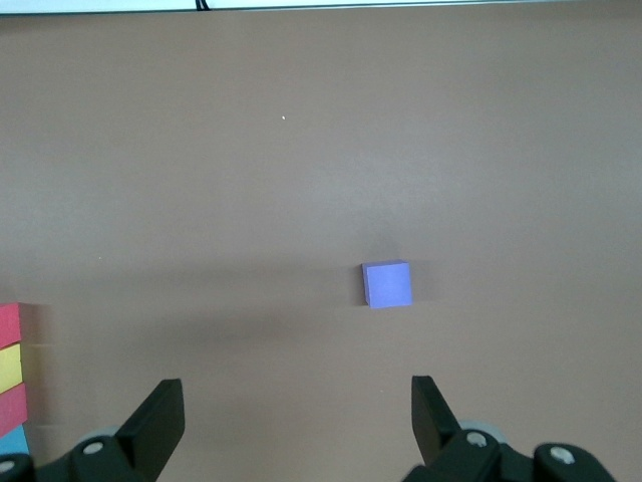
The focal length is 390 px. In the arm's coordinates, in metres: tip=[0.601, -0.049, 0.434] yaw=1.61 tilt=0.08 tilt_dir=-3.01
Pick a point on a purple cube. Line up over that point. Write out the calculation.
Purple cube: at (386, 278)
Spot straight below the gripper: (316, 270)
Gap right in the picture ≈ 0.100 m
Gap up in the picture ≈ -0.006 m
Picture right, in the arm's axes = (cos(yaw), sin(yaw)) = (cos(1.61), sin(1.61)) = (-0.039, 0.999)
Picture up, in the arm's axes = (-sin(yaw), cos(yaw)) = (-0.999, -0.039)
Move = gap right × picture right + gap up × picture up = 0.100 × (-0.039, 0.999) + (-0.006) × (-0.999, -0.039) = (0.002, 0.100) m
Target = tip + move = (0.601, -0.049) + (0.002, 0.100) = (0.603, 0.051) m
Distance to move = √(0.002² + 0.100²) = 0.100 m
Lined up to begin with (within 0.02 m)? 0.100 ≥ 0.02, so no
